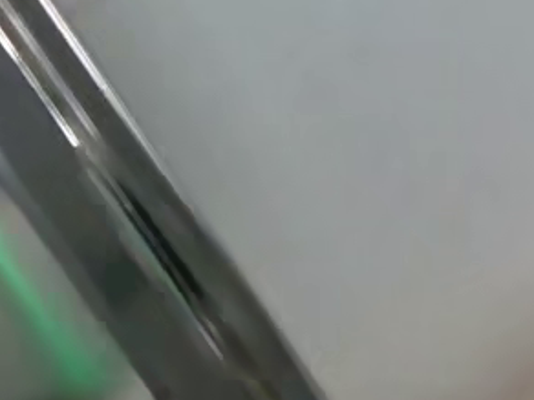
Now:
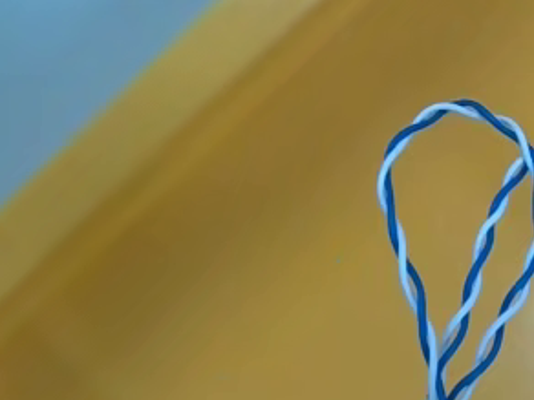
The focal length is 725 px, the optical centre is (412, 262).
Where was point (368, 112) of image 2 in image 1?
out of view
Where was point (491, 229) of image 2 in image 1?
out of view
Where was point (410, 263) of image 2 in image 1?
out of view
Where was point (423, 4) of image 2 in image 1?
out of view
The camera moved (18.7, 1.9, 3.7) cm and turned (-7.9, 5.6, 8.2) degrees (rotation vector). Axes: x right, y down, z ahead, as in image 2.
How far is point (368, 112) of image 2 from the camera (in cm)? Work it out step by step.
Match in image 1: out of view, so can't triangulate
Depth: about 24.1 cm
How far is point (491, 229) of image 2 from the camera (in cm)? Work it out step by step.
Match in image 1: out of view, so can't triangulate
Depth: about 25.1 cm
